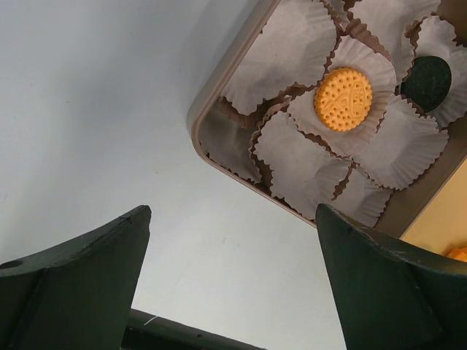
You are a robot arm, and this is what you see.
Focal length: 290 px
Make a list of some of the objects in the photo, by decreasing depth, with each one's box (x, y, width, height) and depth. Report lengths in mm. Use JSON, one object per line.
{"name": "white paper baking cup", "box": [331, 168, 62, 60], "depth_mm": 245}
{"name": "white paper baking cup", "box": [353, 96, 96, 94], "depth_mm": 244}
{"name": "brown plastic tray", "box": [187, 0, 280, 238], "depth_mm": 235}
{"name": "dark round cookie", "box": [401, 56, 51, 56], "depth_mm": 234}
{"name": "white paper baking cup", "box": [254, 112, 97, 107], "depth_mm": 225}
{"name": "round yellow biscuit", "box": [314, 68, 58, 63], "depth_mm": 224}
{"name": "white paper baking cup", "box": [415, 16, 52, 112], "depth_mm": 223}
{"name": "white paper baking cup", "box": [222, 0, 115, 115], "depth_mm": 212}
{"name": "white paper baking cup", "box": [198, 104, 63, 79], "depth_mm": 210}
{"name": "white paper baking cup", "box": [287, 36, 109, 120], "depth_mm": 209}
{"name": "white paper baking cup", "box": [349, 0, 92, 85], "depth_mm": 207}

